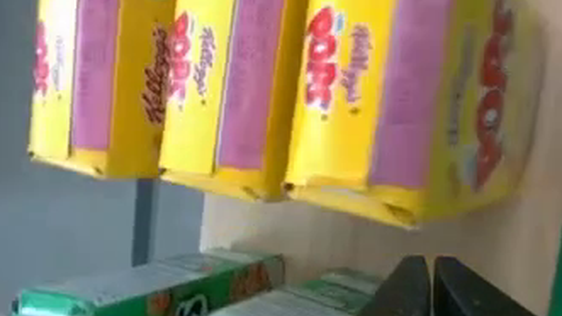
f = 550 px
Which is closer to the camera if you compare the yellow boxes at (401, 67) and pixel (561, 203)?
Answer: the yellow boxes at (401, 67)
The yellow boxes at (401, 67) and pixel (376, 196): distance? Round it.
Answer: 3 centimeters
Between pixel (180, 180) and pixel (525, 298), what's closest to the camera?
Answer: pixel (180, 180)
